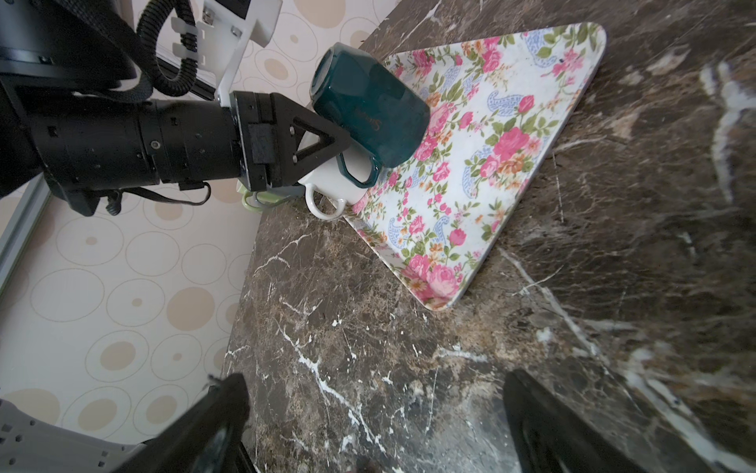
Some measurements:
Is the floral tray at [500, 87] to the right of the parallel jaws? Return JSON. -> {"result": true}
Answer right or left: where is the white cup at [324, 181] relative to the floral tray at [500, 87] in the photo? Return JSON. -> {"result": "left"}
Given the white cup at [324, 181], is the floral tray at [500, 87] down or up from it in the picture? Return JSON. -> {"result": "up"}
